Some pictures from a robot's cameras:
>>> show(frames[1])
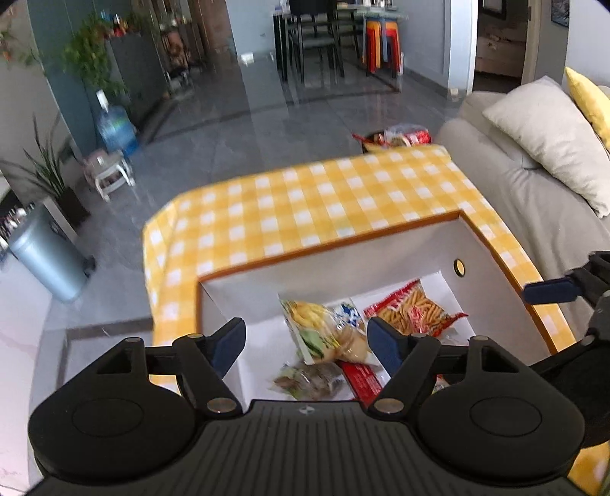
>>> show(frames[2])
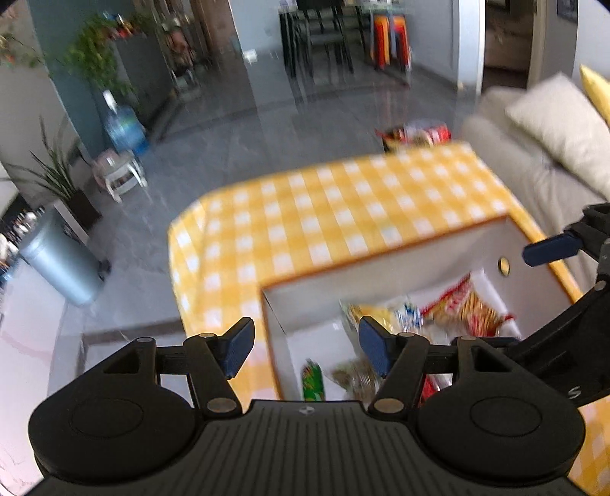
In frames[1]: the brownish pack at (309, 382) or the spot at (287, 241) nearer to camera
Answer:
brownish pack at (309, 382)
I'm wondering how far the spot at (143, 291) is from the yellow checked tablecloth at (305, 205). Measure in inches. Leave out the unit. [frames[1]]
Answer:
30.2
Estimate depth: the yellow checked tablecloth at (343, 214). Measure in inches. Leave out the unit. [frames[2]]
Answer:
18.3
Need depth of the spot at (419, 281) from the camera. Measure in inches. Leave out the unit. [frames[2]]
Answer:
13.0
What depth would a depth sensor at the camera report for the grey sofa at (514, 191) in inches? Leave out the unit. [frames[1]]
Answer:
20.5
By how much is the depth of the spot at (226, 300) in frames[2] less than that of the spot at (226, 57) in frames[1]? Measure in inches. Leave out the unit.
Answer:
134.7
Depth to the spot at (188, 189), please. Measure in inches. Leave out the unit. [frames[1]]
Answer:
52.1
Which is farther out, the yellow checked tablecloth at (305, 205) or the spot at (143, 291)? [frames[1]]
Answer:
spot at (143, 291)
